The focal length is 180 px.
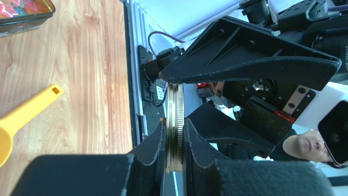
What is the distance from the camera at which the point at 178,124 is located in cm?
12.2

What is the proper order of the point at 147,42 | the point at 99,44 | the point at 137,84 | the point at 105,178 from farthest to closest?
1. the point at 147,42
2. the point at 137,84
3. the point at 99,44
4. the point at 105,178

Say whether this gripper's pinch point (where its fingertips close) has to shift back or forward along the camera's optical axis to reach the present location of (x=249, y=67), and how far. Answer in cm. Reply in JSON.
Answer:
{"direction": "back", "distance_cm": 1.9}

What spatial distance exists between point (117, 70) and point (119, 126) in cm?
15.3

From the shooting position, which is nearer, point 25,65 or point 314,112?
point 314,112

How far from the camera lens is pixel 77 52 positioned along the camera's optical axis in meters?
0.380

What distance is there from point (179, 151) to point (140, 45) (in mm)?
525

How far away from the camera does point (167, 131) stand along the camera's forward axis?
0.112m

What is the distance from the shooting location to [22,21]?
0.844ft

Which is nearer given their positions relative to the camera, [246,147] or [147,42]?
[246,147]

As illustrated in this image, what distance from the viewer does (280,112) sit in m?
0.181

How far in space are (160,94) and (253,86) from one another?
0.436 metres

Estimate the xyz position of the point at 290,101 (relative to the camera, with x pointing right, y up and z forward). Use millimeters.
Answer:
(112, -2, 171)

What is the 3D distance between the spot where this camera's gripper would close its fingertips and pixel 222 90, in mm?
101

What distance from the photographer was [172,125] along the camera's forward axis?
0.123 m

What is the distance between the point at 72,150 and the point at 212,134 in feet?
0.821

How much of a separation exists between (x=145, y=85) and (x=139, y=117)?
0.344 feet

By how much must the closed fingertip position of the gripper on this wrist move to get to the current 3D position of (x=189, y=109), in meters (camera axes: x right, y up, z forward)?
(0.058, -0.026, 0.640)

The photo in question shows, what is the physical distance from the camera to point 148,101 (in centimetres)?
53.8

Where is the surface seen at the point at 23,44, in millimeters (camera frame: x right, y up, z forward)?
(-255, 92, 291)

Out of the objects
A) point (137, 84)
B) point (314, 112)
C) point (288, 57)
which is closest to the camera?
point (288, 57)

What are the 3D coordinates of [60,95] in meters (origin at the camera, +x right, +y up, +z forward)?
(-0.211, 0.008, 0.319)

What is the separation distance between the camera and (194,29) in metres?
0.799

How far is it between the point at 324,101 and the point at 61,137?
363mm

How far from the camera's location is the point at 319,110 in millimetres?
161

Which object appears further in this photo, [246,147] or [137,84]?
[137,84]

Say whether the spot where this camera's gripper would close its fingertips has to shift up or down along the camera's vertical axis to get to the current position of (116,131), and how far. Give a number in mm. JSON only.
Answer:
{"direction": "down", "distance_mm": 54}
